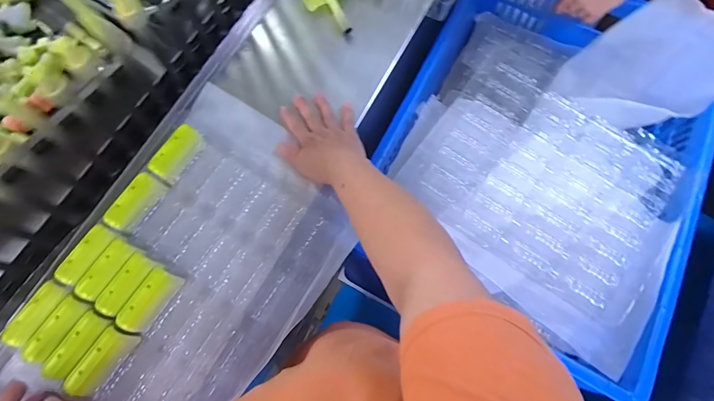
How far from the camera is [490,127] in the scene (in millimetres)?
610

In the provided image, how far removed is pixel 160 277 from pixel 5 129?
338 mm

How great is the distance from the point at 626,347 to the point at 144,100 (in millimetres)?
765

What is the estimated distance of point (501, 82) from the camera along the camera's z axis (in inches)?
24.28

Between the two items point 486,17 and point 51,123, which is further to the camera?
point 486,17

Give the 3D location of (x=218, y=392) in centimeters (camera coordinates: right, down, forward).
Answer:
(-15.7, 21.8, 44.6)

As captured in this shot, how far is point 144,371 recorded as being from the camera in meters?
0.449

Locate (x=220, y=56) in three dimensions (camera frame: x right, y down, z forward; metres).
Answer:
(-0.206, -0.218, 0.595)

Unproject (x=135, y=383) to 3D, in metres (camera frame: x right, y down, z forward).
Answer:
(-0.249, 0.207, 0.442)

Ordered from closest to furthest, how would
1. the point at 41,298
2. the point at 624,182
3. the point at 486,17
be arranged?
the point at 41,298, the point at 624,182, the point at 486,17

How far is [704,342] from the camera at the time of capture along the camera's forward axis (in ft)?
2.327

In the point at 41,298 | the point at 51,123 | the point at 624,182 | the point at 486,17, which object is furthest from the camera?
the point at 486,17

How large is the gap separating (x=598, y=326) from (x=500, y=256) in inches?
6.53

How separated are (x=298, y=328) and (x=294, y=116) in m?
0.289

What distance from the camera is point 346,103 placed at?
579 mm

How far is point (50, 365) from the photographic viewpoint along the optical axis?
440 mm

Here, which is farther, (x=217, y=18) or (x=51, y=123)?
(x=217, y=18)

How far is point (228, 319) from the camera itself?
0.479m

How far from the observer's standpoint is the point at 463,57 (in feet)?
2.856

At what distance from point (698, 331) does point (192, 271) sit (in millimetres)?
879

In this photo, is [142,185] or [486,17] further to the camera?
[486,17]

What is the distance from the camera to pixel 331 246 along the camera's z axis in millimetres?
514

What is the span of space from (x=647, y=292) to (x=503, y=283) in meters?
0.188
